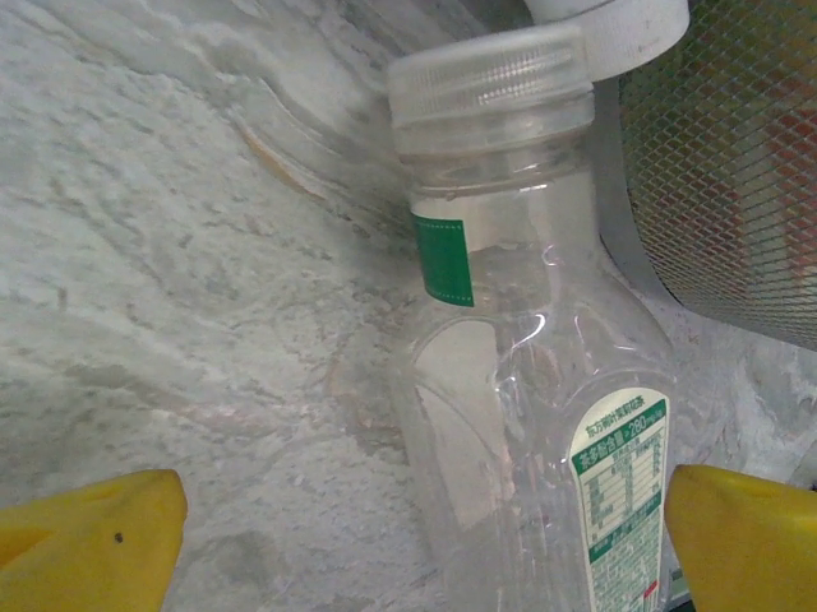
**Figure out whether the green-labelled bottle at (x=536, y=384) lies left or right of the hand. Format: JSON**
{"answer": "right"}

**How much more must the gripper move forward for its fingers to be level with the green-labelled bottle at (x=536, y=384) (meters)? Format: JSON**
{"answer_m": 0.017}

